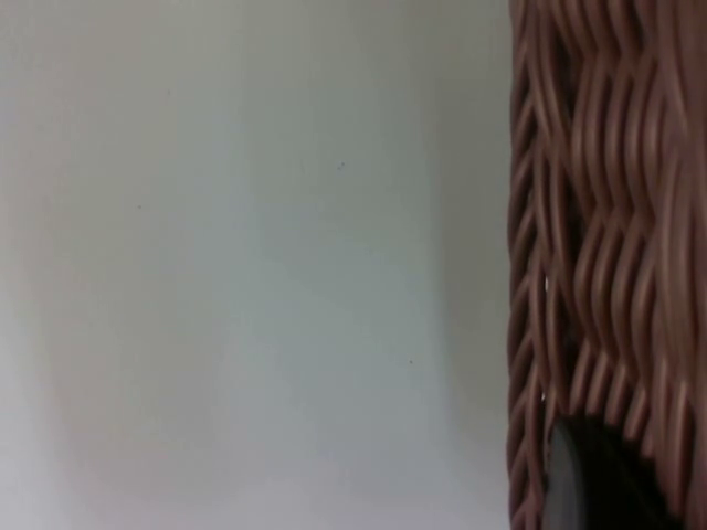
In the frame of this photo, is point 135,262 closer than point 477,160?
Yes

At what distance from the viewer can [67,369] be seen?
24.1 centimetres

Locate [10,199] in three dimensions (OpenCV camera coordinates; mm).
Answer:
(-116, -26, 228)

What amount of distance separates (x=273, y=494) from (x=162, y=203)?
0.12 m

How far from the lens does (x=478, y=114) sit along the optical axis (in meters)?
0.30

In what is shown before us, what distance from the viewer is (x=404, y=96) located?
285 mm

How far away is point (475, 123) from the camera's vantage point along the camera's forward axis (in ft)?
0.99

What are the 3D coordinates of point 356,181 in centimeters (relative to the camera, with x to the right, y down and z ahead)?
(-0.1, -4.0, 28.1)

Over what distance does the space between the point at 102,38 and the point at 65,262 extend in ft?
0.26

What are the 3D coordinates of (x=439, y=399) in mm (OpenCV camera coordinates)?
(37, 55, 308)

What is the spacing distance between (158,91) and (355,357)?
0.13 metres

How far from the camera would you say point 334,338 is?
11.15 inches

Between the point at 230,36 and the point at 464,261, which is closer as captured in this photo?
the point at 230,36

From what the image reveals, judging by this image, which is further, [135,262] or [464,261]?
[464,261]

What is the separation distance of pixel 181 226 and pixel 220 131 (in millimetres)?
39

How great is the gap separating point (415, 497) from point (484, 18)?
21.6 centimetres

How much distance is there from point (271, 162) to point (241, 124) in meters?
0.02

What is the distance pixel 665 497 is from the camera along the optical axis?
111mm

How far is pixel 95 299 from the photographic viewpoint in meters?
0.24

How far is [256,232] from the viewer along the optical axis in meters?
0.27

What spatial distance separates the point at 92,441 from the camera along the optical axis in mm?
246
